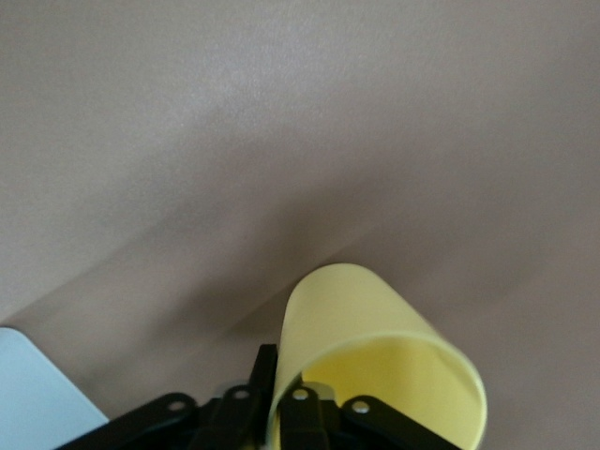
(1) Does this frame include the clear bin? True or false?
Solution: False.
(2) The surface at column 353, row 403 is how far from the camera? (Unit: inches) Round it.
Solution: Approximately 4 inches.
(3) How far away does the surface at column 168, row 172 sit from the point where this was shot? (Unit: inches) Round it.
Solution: Approximately 7 inches.
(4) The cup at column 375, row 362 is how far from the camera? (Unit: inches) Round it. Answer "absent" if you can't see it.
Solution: Approximately 8 inches.
